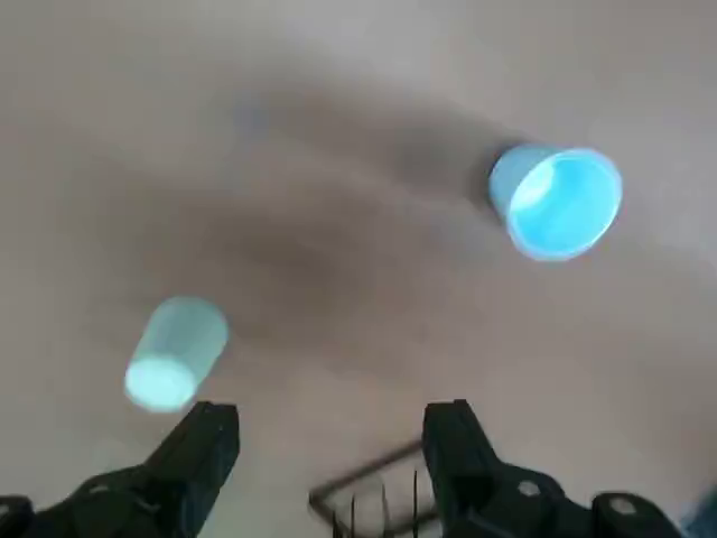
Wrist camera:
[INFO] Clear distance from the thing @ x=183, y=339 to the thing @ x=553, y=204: 26.5 cm
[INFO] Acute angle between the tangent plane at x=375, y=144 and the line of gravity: 90 deg
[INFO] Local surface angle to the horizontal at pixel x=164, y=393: 3 deg
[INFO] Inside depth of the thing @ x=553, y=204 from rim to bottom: 7.5 cm
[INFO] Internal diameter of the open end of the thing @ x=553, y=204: 7.0 cm
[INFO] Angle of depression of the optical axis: 64 deg
